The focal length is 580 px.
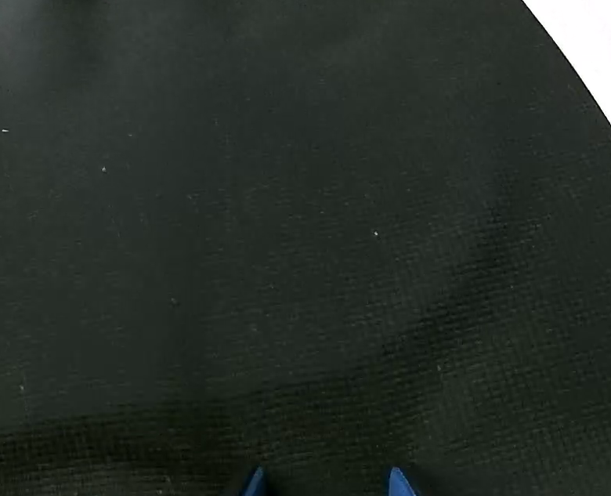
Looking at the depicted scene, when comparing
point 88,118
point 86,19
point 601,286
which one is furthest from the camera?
point 86,19

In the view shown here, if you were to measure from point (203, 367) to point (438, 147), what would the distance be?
0.111 m

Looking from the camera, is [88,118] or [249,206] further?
[88,118]

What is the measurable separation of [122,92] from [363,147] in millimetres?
107

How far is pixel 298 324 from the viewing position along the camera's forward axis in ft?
0.560

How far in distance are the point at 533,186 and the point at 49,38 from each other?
0.236m

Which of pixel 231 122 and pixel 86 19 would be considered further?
pixel 86 19

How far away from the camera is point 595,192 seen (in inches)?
7.27

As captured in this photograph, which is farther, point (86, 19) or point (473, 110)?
point (86, 19)

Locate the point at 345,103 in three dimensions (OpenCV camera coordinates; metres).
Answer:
(0.015, -0.057, 0.221)

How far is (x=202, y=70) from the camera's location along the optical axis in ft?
0.783

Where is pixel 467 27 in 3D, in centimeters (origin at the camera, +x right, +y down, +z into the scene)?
(6.8, -9.8, 23.6)

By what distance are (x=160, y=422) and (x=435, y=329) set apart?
8.2 cm

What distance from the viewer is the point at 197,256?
187 mm

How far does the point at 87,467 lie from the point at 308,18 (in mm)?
209

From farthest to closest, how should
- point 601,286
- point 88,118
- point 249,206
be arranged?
1. point 88,118
2. point 249,206
3. point 601,286

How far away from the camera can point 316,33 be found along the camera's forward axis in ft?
0.817

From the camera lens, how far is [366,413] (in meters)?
0.155

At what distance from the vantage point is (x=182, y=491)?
0.443 ft

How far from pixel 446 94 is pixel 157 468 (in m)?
0.168

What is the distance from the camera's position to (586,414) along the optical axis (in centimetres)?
14.5

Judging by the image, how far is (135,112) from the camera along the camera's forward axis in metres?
0.226

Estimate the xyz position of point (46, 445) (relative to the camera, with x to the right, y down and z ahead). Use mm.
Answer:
(-71, 50, 139)
